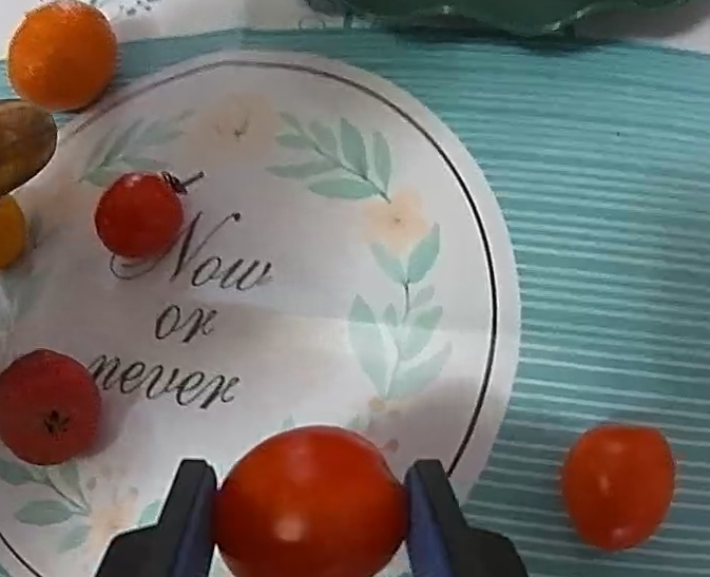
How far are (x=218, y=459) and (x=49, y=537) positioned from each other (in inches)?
2.56

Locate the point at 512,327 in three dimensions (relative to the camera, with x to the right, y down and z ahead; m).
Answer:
(0.043, 0.011, 0.173)

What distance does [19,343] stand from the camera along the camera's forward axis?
0.670 feet

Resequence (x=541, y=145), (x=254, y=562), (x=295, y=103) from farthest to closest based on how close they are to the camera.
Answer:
(x=295, y=103)
(x=541, y=145)
(x=254, y=562)

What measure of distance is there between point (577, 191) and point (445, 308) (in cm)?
5.4

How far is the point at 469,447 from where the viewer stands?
0.164 m

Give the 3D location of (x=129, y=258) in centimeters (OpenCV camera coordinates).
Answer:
(-7.5, -1.0, 20.6)

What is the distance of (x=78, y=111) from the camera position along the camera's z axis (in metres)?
0.238

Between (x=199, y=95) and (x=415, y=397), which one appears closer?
(x=415, y=397)

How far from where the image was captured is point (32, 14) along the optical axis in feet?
0.708

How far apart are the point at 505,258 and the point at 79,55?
16.8 cm

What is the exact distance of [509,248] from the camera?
0.182 meters

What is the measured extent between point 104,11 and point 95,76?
2.47 inches

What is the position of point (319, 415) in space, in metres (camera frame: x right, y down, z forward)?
(-0.010, 0.035, 0.175)

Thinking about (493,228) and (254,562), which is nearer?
(254,562)

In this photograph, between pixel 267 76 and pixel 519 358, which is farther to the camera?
pixel 267 76

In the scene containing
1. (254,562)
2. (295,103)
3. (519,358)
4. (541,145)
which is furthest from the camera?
(295,103)

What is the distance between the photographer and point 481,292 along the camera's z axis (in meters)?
0.179

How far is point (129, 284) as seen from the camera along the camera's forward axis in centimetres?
20.3

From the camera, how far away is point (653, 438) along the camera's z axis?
135 millimetres

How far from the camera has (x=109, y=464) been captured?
0.597 feet

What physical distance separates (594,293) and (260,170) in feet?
0.368

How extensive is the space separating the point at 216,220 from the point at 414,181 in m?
0.065
